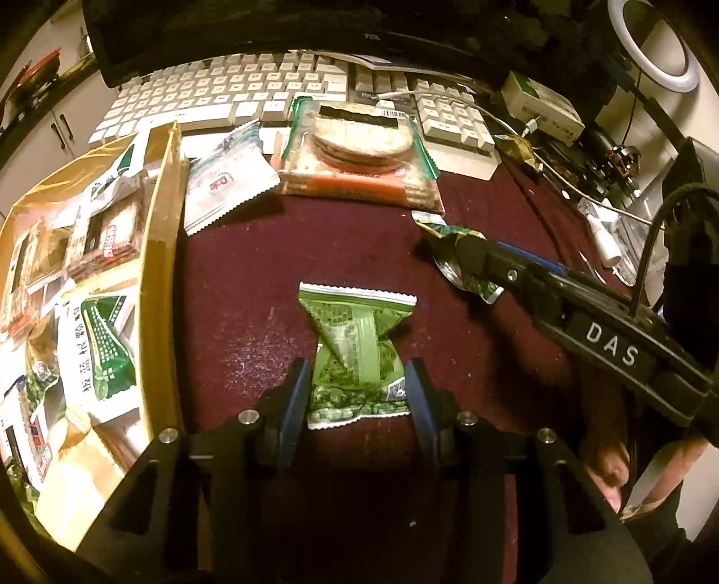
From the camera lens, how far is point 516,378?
0.442ft

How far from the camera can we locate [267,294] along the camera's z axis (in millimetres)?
138

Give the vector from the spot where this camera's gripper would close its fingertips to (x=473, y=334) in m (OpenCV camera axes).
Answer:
(0.065, -0.014, 0.013)

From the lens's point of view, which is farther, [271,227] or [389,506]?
[271,227]

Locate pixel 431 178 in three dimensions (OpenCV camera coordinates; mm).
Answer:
(50, -79, 168)

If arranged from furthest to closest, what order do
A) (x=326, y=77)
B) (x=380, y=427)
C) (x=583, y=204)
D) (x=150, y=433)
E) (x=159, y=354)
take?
(x=583, y=204) → (x=326, y=77) → (x=380, y=427) → (x=159, y=354) → (x=150, y=433)

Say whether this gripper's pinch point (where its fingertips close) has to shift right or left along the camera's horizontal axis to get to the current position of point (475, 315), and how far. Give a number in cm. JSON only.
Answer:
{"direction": "right", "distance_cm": 6.8}

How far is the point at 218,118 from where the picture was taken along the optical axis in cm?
16.8

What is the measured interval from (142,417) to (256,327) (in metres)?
0.072

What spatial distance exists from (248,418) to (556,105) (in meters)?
0.397

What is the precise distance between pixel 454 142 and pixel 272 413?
0.835 ft

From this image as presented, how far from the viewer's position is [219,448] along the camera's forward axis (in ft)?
0.198

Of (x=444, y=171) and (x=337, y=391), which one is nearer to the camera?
(x=337, y=391)

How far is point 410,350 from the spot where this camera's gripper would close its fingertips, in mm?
29

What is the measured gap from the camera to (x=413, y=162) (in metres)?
0.165

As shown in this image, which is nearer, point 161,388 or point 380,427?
point 161,388

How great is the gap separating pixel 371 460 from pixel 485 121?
1.059 feet

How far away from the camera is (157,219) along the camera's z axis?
109 mm

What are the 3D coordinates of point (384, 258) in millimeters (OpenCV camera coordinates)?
(16, -22, 156)

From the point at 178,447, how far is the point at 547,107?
0.398m

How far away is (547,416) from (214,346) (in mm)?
191

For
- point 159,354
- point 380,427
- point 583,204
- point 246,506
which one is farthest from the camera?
point 583,204

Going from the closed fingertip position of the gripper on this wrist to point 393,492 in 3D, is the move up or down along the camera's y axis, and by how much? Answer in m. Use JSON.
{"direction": "down", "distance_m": 0.054}

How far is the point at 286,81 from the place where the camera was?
19.2 cm

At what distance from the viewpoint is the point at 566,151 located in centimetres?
23.1

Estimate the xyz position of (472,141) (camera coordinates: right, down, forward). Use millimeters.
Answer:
(105, -141, 207)

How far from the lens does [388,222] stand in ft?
0.555
